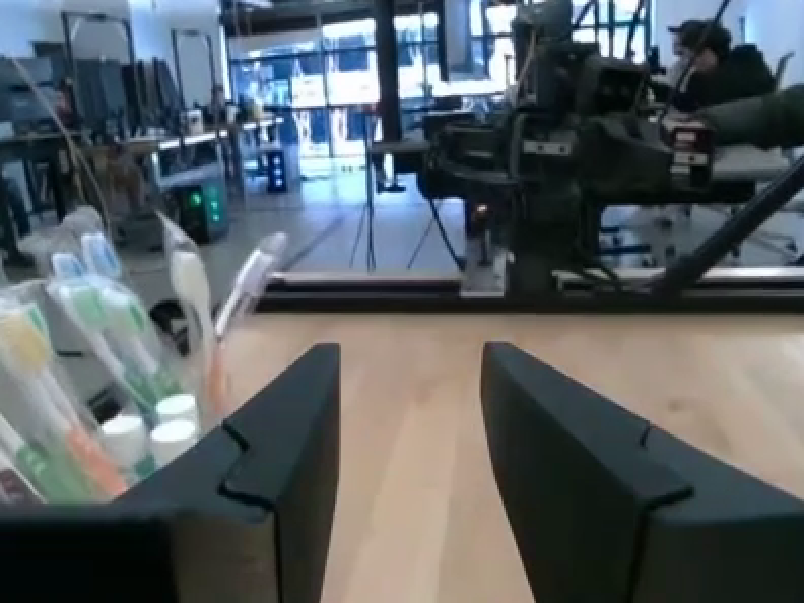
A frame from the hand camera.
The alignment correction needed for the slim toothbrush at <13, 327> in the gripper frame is 6.2 in left and 2.9 in down.
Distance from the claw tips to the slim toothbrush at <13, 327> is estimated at 9.3 in.
